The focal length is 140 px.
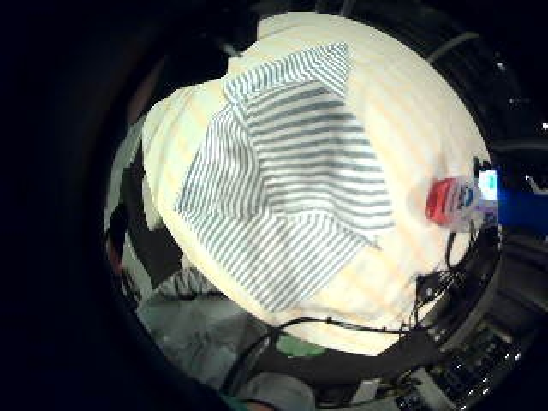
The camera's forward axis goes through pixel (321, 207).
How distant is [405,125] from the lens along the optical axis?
0.700 ft

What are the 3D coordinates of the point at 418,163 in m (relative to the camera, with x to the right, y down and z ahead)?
(0.189, -0.085, 0.222)

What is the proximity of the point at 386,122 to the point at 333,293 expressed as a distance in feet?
1.080

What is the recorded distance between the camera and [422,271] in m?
0.246

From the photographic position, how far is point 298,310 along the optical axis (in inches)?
8.63

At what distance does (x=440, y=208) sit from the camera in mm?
201

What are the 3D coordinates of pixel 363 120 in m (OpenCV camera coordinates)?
(0.074, -0.150, 0.206)

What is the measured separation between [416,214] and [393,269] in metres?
0.116

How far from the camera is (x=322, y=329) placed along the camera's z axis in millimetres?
228

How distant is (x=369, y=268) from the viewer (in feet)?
0.749

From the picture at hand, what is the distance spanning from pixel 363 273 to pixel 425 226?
15.8 cm

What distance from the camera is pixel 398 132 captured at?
0.213m

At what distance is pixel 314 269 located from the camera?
0.200 m

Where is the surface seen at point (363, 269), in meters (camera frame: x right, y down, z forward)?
(0.076, 0.112, 0.228)

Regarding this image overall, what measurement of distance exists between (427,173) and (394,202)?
106 millimetres

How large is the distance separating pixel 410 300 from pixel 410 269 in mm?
106

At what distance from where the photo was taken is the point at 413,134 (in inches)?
8.51

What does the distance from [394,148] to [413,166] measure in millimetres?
53
